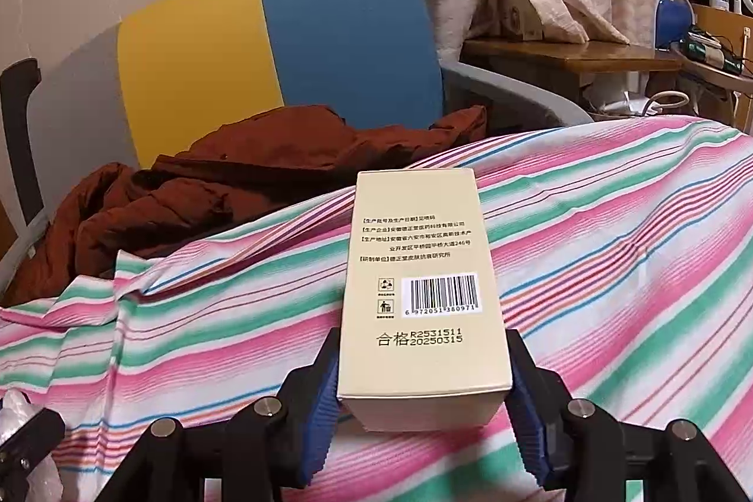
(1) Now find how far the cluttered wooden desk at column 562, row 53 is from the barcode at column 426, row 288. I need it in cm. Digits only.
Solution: 82.7
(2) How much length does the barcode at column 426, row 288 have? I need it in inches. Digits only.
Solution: 1.0
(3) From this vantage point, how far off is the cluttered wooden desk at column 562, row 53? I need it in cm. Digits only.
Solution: 73.0
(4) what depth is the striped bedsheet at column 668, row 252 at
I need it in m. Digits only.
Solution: 0.209
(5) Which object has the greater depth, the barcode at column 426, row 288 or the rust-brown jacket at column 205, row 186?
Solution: rust-brown jacket
